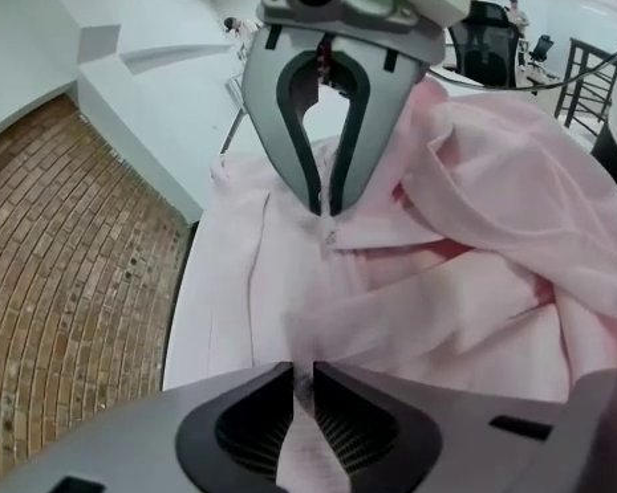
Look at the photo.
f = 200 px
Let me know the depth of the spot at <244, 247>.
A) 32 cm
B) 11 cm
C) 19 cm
C
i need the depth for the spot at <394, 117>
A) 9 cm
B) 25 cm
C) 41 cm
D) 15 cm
A
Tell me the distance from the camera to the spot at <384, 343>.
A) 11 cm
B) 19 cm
A
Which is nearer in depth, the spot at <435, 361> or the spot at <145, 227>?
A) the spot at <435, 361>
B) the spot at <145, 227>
A
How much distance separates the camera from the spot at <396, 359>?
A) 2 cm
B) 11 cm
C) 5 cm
B
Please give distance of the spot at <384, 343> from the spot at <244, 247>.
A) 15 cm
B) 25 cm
A
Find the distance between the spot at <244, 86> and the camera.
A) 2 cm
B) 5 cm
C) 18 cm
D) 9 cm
D
